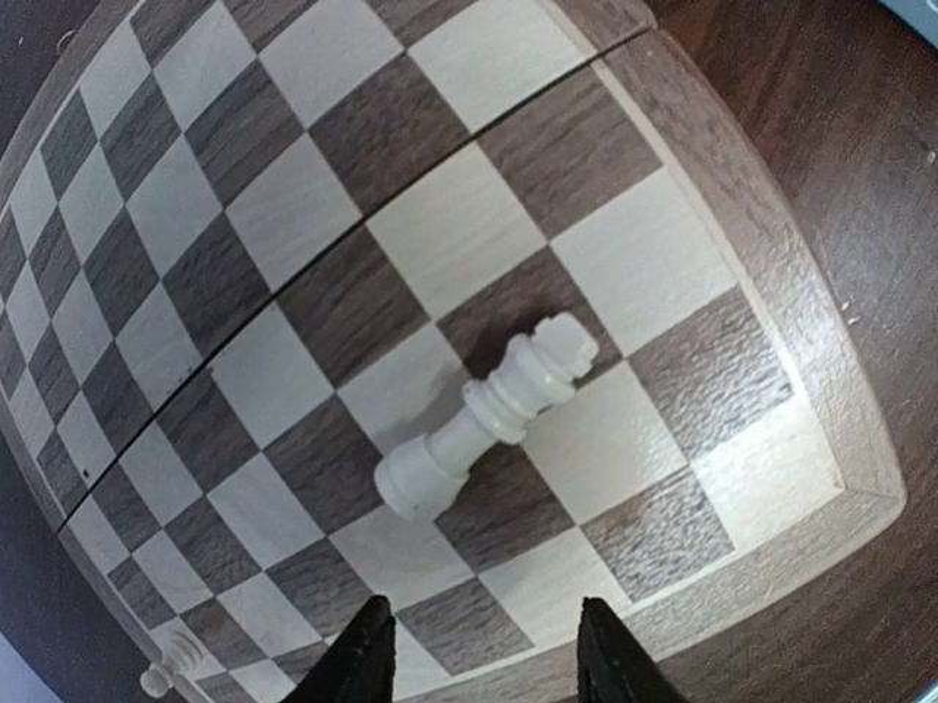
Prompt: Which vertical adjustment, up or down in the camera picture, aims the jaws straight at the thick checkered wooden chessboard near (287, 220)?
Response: up

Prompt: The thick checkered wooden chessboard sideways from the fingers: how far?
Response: 49 mm left

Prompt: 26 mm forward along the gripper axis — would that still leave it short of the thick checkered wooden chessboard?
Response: yep

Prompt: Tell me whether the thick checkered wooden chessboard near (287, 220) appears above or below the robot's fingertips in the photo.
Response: above

